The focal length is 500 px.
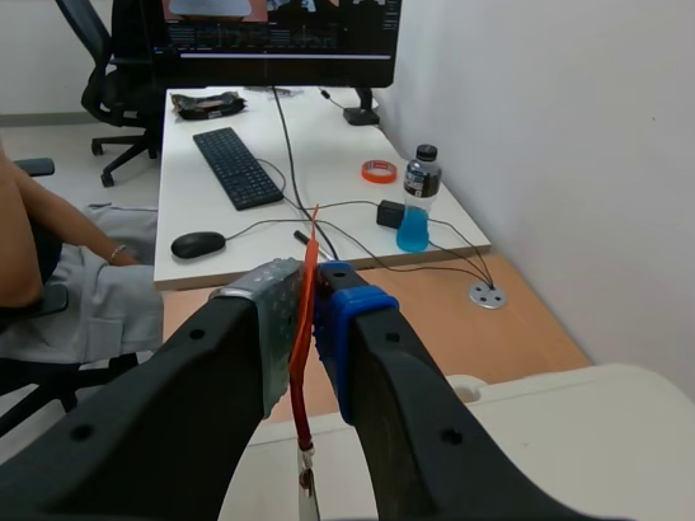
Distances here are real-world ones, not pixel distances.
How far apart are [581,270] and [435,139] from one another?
600 millimetres

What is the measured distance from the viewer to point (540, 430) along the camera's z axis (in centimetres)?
46.8

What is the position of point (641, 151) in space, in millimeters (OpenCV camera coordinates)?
(414, -153, 687)

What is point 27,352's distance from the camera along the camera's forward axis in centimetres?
102.8

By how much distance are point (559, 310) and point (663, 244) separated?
0.26 metres

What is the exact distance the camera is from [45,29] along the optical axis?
2528mm

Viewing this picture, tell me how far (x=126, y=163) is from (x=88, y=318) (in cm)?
160.3

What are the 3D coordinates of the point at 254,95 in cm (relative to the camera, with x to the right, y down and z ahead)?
(-30.0, -53.3, 162.2)

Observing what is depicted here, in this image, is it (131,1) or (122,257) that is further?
(131,1)

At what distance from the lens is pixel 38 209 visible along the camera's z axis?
1086 mm

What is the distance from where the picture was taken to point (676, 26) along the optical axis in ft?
2.01

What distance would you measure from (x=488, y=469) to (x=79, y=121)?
3254mm

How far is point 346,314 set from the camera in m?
0.10

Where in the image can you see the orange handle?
(308, 285)

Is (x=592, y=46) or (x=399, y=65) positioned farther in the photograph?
(x=399, y=65)

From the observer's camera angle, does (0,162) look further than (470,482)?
Yes

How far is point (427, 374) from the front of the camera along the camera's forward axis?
77 millimetres

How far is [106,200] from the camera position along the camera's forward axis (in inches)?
89.12
